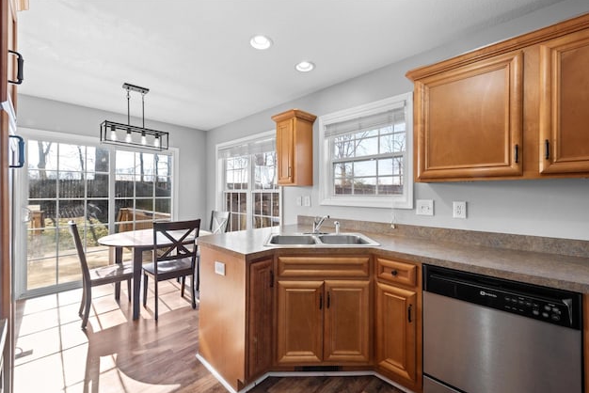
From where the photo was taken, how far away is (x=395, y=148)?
2467mm

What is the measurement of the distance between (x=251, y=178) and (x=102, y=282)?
2193mm

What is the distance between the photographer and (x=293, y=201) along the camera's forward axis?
3.34m

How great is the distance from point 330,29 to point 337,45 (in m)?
0.21

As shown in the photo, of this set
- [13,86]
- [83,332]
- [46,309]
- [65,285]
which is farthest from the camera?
[65,285]

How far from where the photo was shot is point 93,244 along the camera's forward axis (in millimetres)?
3718

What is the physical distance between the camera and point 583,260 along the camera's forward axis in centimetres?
152

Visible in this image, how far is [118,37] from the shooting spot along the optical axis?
201 cm

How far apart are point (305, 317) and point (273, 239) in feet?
2.21

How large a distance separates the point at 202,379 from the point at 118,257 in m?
2.00

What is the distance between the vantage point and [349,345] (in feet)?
6.08

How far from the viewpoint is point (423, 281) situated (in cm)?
161

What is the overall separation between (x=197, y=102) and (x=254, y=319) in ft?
9.24

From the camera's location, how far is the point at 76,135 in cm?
350

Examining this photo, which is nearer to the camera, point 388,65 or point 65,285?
point 388,65

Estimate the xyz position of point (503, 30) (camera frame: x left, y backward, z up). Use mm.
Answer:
(-1473, -1892, 1169)

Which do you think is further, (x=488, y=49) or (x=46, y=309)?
(x=46, y=309)

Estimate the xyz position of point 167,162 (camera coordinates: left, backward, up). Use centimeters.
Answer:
(211, -446, 57)

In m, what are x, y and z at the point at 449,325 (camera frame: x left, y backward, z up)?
(-0.87, -1.51, -0.73)

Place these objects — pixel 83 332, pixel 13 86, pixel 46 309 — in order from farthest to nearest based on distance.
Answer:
pixel 46 309
pixel 83 332
pixel 13 86

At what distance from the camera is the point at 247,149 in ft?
13.5

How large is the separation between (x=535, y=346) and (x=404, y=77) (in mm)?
2069

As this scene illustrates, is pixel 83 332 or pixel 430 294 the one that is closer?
pixel 430 294
